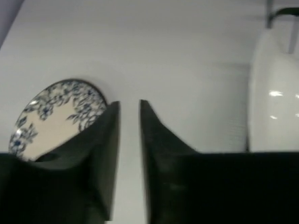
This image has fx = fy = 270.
Q1. How much more forward travel do the fingers need to be level with the plain white plate near (276, 99), in centimetres? Reply in plain English.
A1. Roughly 7.1 centimetres.

Q2. Looking at the gripper, is the plain white plate near (276, 99) off to its left or its right? Reply in plain English.
A2. Right, no doubt.

